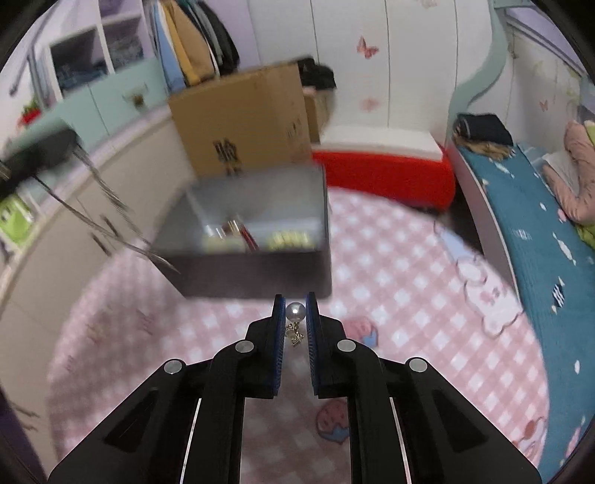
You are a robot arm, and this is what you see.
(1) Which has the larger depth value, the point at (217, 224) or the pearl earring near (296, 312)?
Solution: The point at (217, 224), I'd say.
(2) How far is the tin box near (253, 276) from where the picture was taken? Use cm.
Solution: Somewhere near 16.1 centimeters.
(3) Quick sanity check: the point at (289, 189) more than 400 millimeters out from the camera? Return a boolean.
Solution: False
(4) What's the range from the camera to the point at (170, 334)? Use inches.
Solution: I'd say 7.1 inches.
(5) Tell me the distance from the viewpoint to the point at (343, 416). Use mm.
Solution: Roughly 120 millimeters.
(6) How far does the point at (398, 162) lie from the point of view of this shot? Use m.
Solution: The camera is 0.988 meters from the point at (398, 162).
